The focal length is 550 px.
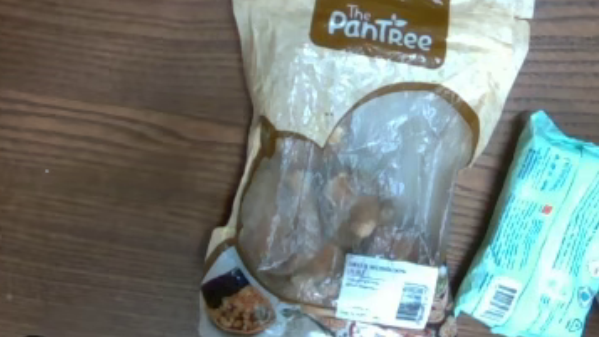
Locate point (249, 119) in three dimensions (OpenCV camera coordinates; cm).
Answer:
(-2.8, -2.7, 31.2)

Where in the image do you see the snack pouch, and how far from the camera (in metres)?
[356, 161], 0.281 metres

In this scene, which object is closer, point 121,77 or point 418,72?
point 418,72

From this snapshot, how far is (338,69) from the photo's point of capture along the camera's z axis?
0.902ft

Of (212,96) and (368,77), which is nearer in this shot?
(368,77)

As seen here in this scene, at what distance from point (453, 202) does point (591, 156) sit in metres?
0.077

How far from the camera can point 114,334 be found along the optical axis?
32.6 centimetres

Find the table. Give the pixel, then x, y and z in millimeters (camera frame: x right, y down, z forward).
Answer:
(89, 74), at (-117, -52, 311)

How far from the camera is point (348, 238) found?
0.284 meters

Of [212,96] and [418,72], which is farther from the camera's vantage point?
[212,96]

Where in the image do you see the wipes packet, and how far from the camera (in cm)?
(551, 252), 29.1 cm

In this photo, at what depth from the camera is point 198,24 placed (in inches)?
12.08

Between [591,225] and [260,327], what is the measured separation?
19.0 centimetres

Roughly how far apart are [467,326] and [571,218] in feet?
0.293

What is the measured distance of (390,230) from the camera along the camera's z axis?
0.283m

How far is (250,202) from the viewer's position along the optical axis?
288mm

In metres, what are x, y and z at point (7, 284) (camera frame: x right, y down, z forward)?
(-0.170, 0.068, 0.324)

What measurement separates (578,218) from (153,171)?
0.237 meters

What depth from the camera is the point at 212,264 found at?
0.976 feet

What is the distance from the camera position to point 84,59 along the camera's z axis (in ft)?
1.016
